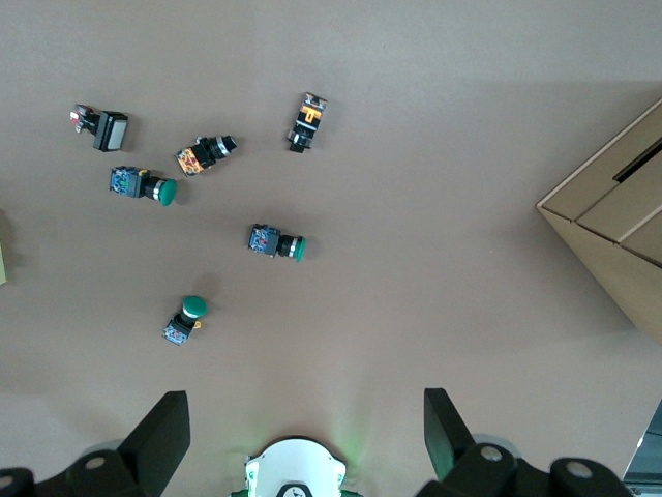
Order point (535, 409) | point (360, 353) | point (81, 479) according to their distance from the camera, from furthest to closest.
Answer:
point (535, 409) → point (360, 353) → point (81, 479)

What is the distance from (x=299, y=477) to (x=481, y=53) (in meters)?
0.71

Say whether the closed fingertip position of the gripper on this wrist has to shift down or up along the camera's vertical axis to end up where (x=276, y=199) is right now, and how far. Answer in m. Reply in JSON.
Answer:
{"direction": "up", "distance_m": 0.133}

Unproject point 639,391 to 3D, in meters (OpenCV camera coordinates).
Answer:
(0.567, 0.262, 0.734)

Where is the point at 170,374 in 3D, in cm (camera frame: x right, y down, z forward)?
(-28.0, 21.3, 68.3)

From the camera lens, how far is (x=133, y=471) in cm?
11.2

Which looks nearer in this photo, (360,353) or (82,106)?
(82,106)

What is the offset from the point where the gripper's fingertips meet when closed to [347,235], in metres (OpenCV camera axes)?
(0.031, -0.082, 0.439)

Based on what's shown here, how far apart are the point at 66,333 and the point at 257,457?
0.40 meters

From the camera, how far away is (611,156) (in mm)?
540

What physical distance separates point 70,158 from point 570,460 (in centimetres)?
64.1

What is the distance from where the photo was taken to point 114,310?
635mm

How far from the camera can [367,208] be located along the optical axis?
1.931 ft

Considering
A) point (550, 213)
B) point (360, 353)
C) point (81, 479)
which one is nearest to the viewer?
point (81, 479)

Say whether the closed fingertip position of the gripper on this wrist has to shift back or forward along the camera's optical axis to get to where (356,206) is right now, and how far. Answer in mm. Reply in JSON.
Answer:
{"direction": "forward", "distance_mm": 423}

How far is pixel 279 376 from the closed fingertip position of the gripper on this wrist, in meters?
0.56

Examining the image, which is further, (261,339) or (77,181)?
(261,339)

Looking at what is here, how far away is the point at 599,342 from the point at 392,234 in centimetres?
42.5

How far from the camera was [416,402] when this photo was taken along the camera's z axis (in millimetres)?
723

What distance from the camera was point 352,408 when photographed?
2.376 ft

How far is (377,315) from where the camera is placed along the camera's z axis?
655 millimetres

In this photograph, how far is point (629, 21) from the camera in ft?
1.67

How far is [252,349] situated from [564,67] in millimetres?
619

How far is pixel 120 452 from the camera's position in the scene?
0.372ft

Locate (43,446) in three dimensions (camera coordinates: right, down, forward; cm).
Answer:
(-53.3, 36.2, 73.0)

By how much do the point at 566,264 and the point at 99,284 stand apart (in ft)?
2.41
